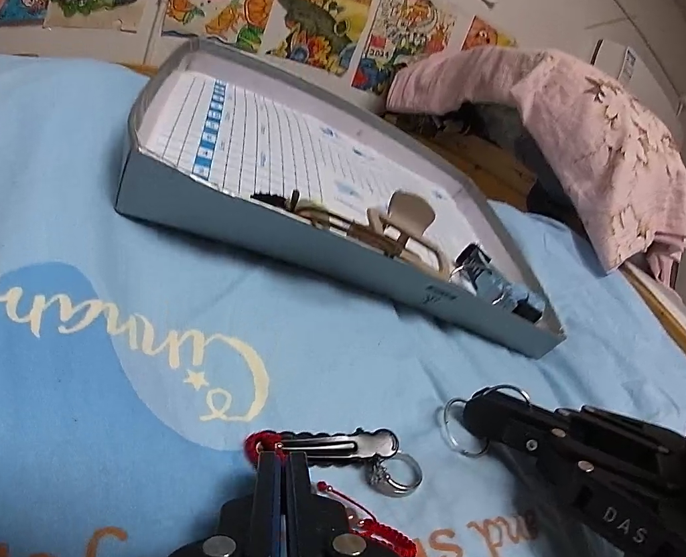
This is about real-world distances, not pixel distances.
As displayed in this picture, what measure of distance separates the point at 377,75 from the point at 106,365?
121.1 centimetres

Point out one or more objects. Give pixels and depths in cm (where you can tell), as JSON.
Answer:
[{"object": "pink cloth", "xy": [595, 142], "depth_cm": 58.2}, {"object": "black hair clip", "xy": [333, 443], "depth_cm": 14.0}, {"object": "red cord bracelet", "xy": [384, 535]}, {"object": "silver ring", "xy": [397, 474]}]

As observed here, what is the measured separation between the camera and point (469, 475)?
15.4 centimetres

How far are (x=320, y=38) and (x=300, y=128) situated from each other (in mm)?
855

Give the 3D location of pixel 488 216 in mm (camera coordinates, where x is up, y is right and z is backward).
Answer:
(75, 166, -449)

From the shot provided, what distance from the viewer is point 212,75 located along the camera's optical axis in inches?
13.63

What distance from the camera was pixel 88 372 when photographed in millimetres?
109

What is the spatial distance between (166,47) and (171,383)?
1056 mm

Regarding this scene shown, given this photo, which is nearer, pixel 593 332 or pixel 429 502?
pixel 429 502

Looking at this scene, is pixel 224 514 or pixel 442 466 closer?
pixel 224 514

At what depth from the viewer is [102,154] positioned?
0.186 metres

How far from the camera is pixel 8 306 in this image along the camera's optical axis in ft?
0.346

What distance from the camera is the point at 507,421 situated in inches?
6.77

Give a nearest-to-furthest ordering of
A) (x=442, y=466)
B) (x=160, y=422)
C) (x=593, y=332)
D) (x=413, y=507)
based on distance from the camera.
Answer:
(x=160, y=422) → (x=413, y=507) → (x=442, y=466) → (x=593, y=332)

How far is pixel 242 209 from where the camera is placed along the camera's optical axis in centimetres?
18.0

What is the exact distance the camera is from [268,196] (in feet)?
0.774

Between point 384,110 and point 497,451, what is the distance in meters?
1.189

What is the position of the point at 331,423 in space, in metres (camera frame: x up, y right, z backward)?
(-0.055, -0.004, -0.151)
